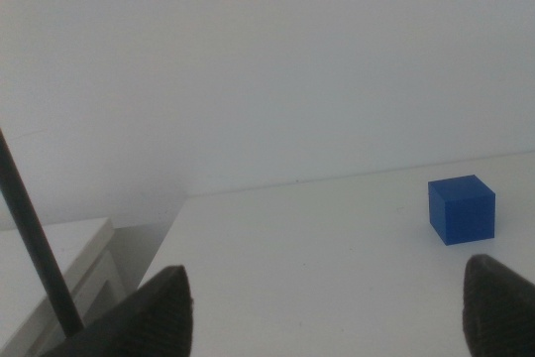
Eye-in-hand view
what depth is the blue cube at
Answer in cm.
About 42.4 cm

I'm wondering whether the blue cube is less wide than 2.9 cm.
No

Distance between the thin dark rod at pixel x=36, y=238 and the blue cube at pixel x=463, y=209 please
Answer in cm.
About 37.9 cm

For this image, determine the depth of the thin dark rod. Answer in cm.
About 38.3 cm

